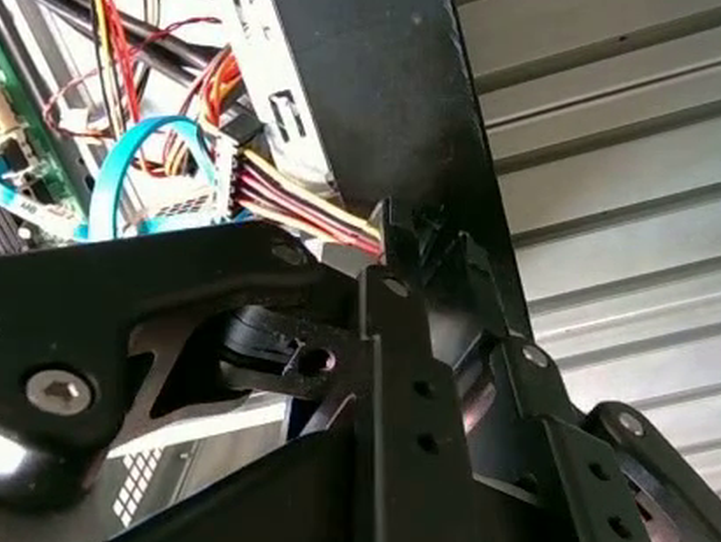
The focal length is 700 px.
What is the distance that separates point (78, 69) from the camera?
323 mm

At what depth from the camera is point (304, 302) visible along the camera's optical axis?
0.374 ft

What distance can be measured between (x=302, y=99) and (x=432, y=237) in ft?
0.14

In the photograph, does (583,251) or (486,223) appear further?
(583,251)

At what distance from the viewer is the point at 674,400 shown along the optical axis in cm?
38.9

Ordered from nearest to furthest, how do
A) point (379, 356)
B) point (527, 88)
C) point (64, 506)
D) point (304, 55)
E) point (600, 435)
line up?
point (64, 506)
point (379, 356)
point (600, 435)
point (304, 55)
point (527, 88)

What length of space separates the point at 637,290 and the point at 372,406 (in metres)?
0.31

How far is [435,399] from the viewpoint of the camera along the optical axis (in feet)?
0.30

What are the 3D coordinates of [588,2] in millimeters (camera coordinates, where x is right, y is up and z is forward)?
(99, 116, 303)

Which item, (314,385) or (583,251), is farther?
(583,251)

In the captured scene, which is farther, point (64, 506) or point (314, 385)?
point (314, 385)

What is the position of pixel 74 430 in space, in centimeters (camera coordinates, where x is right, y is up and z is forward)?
(-2.8, -1.6, 6.8)

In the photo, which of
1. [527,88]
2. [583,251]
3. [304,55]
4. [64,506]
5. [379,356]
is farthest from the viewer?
[583,251]

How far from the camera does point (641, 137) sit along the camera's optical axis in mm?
326

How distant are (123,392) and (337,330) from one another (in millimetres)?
43

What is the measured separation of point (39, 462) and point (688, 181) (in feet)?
1.10

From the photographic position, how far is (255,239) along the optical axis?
11.3cm

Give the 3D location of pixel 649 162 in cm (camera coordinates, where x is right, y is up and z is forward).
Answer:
(13.9, 5.2, 33.1)

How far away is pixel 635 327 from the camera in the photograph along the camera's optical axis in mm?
370

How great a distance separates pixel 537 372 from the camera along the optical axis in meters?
0.12

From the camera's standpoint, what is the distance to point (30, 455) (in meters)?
0.07

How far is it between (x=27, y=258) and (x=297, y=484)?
42 mm
